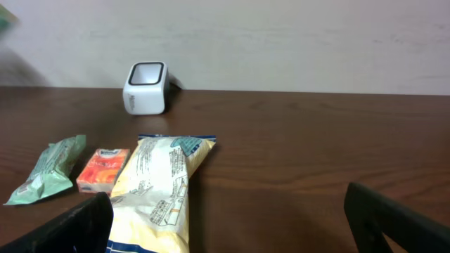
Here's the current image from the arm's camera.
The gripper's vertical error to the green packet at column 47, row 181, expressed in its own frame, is 12.0 cm down.
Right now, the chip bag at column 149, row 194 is 19.2 cm from the gripper tips.
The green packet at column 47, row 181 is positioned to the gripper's left.
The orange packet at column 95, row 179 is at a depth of 30.2 cm.
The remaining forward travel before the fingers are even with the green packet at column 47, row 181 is 16.7 cm.
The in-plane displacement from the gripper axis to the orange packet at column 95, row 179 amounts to 17.0 cm to the left and 12.0 cm down.
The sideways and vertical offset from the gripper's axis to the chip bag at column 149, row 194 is 8.5 cm to the left and 11.0 cm down.
